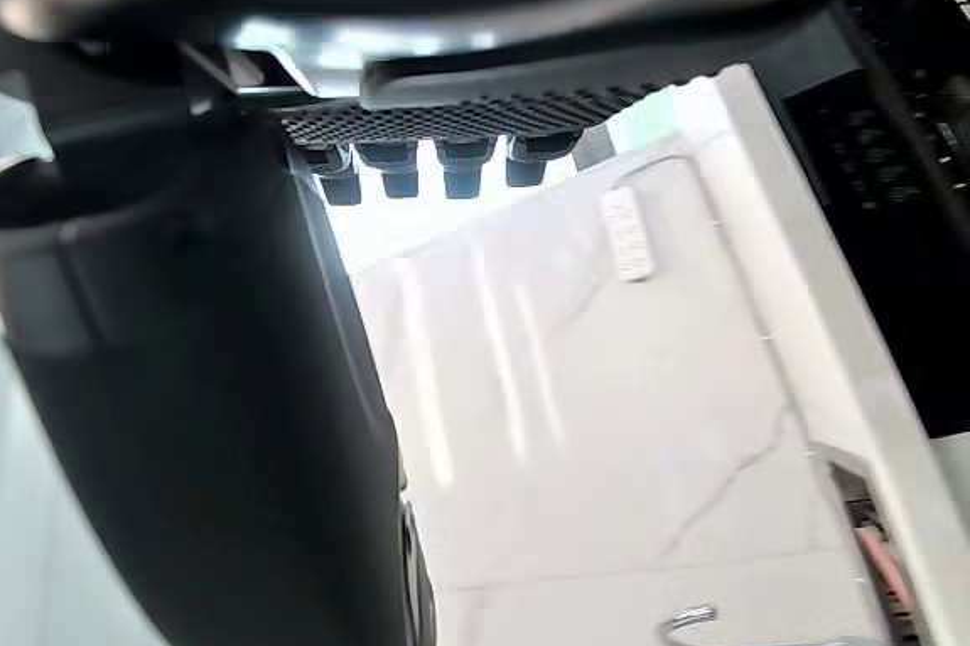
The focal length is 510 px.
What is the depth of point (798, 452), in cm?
61.5
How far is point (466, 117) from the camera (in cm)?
7.4
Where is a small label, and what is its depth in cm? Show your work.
Position in the image: (619, 206)
Edges: (615, 189), (639, 280)
Apparent span = sqrt((639 - 615)^2 + (280 - 189)^2) = 94 px
Real span ≈ 15.8 cm
Distance from the camera = focal length * real span / apparent span = 510 * 15.8 / 94 = 85.7 cm
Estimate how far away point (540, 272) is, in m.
0.861
